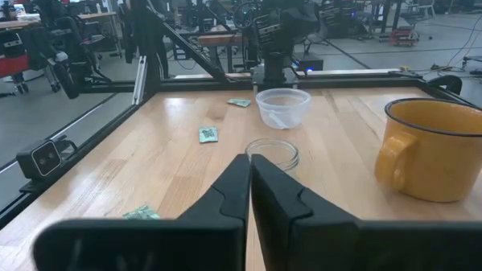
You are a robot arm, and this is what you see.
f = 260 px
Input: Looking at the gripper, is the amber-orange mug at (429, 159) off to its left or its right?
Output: right
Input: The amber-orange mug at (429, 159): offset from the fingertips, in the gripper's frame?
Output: right 20.9 cm / down 7.6 cm / forward 15.2 cm
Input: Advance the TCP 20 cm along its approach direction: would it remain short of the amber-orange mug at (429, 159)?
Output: no
